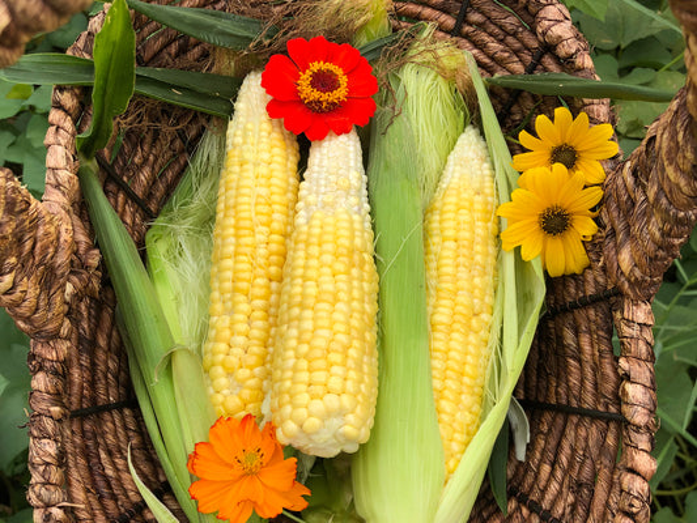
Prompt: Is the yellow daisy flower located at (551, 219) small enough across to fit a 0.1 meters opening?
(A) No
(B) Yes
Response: (B) Yes

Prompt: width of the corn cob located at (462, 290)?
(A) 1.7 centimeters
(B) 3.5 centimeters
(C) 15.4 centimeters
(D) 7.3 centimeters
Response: (B) 3.5 centimeters

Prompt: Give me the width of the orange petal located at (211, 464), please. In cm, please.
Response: 1.4 centimeters

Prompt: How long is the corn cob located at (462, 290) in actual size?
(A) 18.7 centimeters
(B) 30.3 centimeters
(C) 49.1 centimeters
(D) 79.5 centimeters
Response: (A) 18.7 centimeters

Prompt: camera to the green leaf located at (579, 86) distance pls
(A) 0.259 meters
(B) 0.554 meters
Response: (B) 0.554 meters

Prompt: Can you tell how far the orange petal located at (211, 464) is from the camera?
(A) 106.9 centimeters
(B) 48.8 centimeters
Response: (B) 48.8 centimeters

